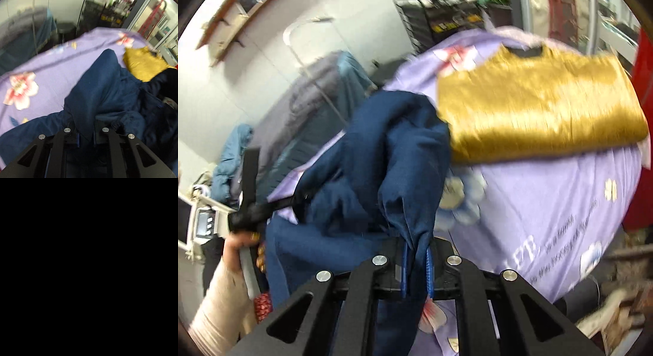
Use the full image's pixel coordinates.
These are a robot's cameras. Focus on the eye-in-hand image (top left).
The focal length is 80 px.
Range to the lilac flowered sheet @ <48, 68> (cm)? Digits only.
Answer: 30.3
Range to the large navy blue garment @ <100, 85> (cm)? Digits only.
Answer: 11.4
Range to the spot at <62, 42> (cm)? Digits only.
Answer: 111.8
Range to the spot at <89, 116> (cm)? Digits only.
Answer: 9.0
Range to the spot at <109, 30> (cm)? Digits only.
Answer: 44.0
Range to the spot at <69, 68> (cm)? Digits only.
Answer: 31.9
